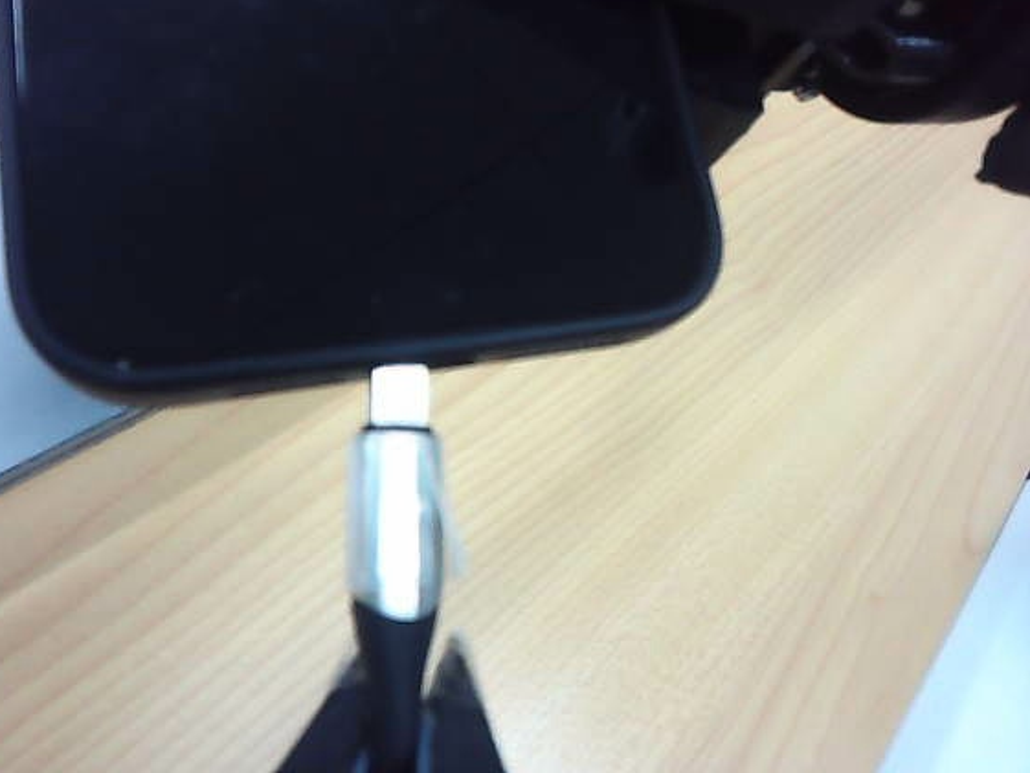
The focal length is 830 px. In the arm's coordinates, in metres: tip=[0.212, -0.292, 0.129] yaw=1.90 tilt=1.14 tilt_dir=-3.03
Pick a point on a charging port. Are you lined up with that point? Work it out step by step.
Charging port: at (403, 355)
Going straight down, the gripper lands at: (229, 760)
Offset right in the image ≈ -0.012 m, after correcting for the viewing angle (in raw pixels, the point is right of the landing spot)
Offset up in the image ≈ 0.025 m
Image right, in the arm's axes = (cos(yaw), sin(yaw)) = (cos(1.90), sin(1.90)) = (-0.323, 0.946)
Image up, in the arm's axes = (-sin(yaw), cos(yaw)) = (-0.946, -0.323)
Move = offset right × image right + offset up × image up = -0.012 × (-0.323, 0.946) + 0.025 × (-0.946, -0.323) = (-0.020, -0.019) m
Goal = tip + move = (0.212, -0.292) + (-0.020, -0.019) = (0.192, -0.311) m
Length of the move = √((-0.020)² + (-0.019)²) = 0.028 m
Lined up (within 0.02 m)? 0.028 ≥ 0.02, so no
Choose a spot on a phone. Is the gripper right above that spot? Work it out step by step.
Phone: at (347, 120)
Going straight down, the gripper lands at: (229, 760)
Offset right in the image ≈ -0.023 m, after correcting for the viewing angle (in raw pixels, the point is right of the landing spot)
Offset up in the image ≈ 0.049 m
Image right, in the arm's axes = (cos(yaw), sin(yaw)) = (cos(1.90), sin(1.90)) = (-0.323, 0.946)
Image up, in the arm's axes = (-sin(yaw), cos(yaw)) = (-0.946, -0.323)
Move = offset right × image right + offset up × image up = -0.023 × (-0.323, 0.946) + 0.049 × (-0.946, -0.323) = (-0.039, -0.038) m
Goal = tip + move = (0.212, -0.292) + (-0.039, -0.038) = (0.173, -0.330) m
Length of the move = √((-0.039)² + (-0.038)²) = 0.054 m
Lined up (within 0.02 m)? 0.054 ≥ 0.02, so no
